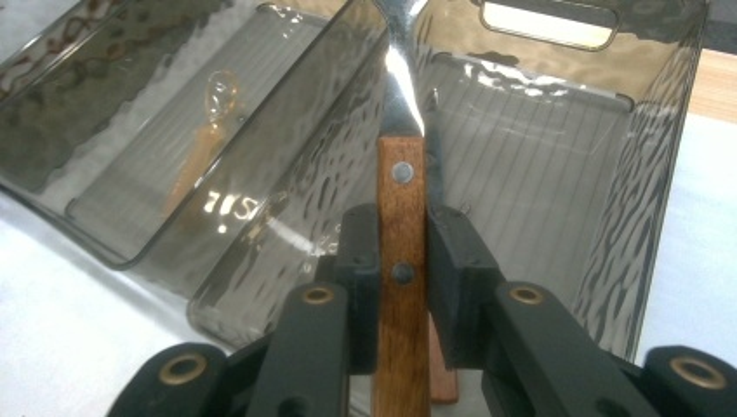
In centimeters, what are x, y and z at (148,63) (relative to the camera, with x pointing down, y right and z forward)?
(-11.4, -17.1, 29.3)

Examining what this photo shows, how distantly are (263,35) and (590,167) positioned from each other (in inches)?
11.48

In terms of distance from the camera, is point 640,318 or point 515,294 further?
point 640,318

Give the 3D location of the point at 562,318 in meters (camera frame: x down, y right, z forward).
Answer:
(0.018, 0.031, 0.060)

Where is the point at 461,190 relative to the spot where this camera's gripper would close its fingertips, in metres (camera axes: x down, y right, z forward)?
(-0.019, 0.052, 0.135)

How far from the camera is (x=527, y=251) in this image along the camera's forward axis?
0.224m

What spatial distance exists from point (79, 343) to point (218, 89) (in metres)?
0.201

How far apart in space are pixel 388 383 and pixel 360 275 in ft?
0.100

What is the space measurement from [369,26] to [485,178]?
0.133 meters

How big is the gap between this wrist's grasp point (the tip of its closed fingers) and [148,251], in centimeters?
12.1

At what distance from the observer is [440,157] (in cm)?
26.0

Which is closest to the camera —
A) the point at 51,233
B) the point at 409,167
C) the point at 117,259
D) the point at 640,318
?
the point at 409,167

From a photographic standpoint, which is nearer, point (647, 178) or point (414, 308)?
point (414, 308)

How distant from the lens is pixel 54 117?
249 millimetres

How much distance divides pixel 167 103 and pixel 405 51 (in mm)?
290

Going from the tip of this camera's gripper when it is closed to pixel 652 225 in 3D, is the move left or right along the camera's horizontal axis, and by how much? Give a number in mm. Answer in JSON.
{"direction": "right", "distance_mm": 102}

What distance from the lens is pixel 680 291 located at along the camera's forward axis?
208 millimetres

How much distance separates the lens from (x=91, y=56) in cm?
25.5

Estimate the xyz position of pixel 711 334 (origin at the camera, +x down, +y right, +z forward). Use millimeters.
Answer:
(66, 180, 197)

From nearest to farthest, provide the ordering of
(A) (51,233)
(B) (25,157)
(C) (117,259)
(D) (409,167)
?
(D) (409,167) → (C) (117,259) → (B) (25,157) → (A) (51,233)

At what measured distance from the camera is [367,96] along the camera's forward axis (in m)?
0.226

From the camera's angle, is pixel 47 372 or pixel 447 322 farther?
pixel 47 372

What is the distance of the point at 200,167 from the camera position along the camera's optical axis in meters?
0.267

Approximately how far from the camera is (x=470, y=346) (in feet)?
0.229

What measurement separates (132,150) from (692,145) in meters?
0.404

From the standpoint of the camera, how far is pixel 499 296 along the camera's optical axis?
0.065 m

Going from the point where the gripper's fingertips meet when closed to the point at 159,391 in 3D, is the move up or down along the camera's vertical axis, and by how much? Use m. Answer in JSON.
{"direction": "down", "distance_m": 0.018}
